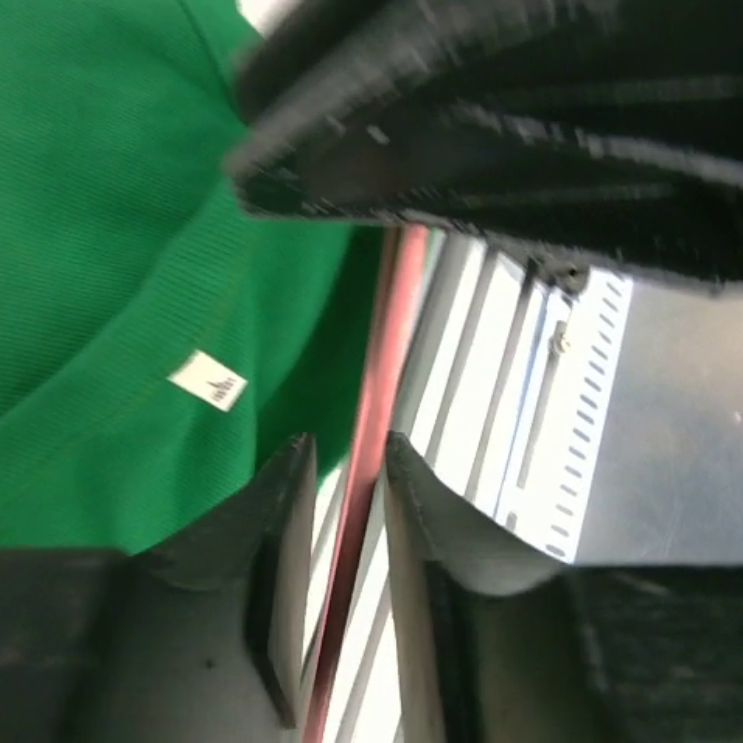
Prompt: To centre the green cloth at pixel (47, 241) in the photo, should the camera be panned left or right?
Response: left

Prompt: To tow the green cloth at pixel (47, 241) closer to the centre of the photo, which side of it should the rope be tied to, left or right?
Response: right

